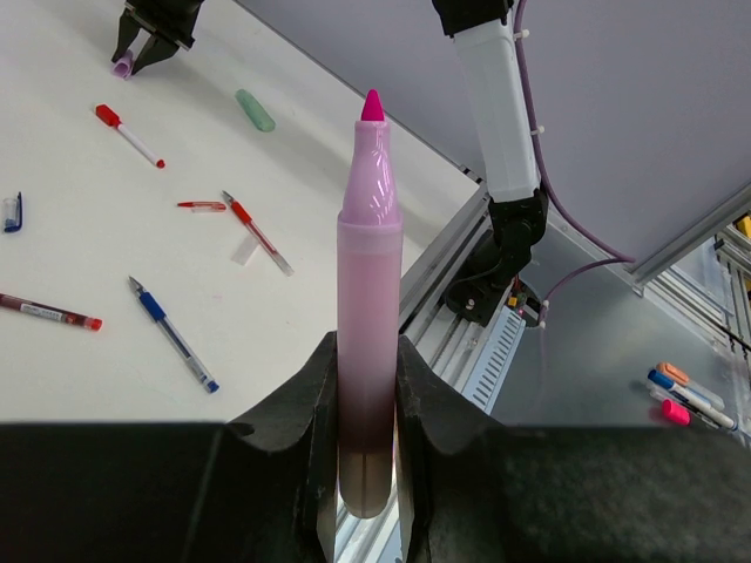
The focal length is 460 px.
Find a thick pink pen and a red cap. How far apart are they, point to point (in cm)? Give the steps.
Thick pink pen: pixel (369, 231), depth ≈ 9.5 cm
Red cap: pixel (106, 114), depth ≈ 52.7 cm
Offset in the image plane ≈ 36.6 cm
Depth offset = 52.7 - 9.5 = 43.2 cm
Total distance = sqrt(offset in the image plane^2 + depth offset^2) = sqrt(36.6^2 + 43.2^2) = 56.6 cm
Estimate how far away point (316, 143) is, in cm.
68.3
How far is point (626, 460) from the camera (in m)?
0.033
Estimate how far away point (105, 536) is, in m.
0.030
